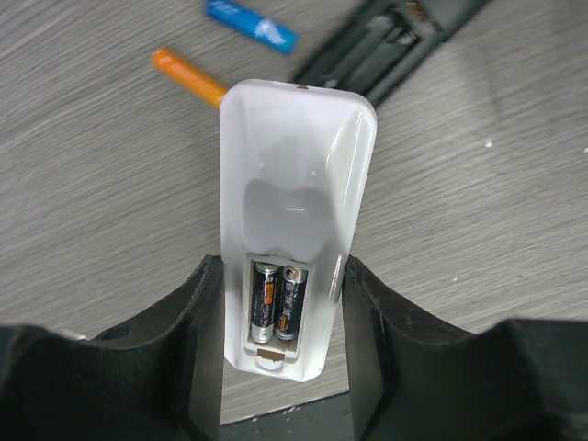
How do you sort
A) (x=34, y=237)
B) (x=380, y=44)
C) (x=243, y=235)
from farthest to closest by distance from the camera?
(x=34, y=237)
(x=380, y=44)
(x=243, y=235)

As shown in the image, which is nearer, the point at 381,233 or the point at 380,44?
the point at 380,44

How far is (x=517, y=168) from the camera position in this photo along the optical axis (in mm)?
186

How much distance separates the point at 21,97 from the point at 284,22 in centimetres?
14.0

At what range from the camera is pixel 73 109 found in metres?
0.185

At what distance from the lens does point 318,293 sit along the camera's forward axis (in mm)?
139

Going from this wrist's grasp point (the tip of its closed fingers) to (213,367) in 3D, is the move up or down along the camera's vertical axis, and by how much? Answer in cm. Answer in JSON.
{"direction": "down", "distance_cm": 2.5}

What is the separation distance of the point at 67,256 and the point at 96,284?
2.3 centimetres

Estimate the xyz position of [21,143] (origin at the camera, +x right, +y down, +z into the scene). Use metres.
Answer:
(-0.147, -0.042, 0.192)

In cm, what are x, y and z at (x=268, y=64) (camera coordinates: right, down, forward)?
(-1.3, -7.6, 17.4)

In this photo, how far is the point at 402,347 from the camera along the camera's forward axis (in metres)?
0.066

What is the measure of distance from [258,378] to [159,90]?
0.185m

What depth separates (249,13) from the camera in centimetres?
15.9

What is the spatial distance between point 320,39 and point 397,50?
0.119 ft

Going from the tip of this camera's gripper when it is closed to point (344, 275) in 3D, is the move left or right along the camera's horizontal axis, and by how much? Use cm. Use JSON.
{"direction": "right", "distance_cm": 2.2}

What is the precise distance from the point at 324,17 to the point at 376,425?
0.165 m

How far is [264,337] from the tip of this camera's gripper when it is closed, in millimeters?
32

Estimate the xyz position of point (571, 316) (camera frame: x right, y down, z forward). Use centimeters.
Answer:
(16.6, 5.6, 21.4)

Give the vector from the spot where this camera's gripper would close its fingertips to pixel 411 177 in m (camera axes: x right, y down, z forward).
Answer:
(0.065, -0.042, 0.041)

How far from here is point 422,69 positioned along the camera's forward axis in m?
0.172

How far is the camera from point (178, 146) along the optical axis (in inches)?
7.45

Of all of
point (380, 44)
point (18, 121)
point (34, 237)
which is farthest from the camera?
point (34, 237)

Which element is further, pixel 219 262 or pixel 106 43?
pixel 106 43

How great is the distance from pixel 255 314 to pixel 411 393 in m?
0.092

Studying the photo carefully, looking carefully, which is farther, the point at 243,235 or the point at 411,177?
the point at 411,177

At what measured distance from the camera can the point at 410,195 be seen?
193mm

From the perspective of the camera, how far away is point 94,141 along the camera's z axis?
7.48 inches
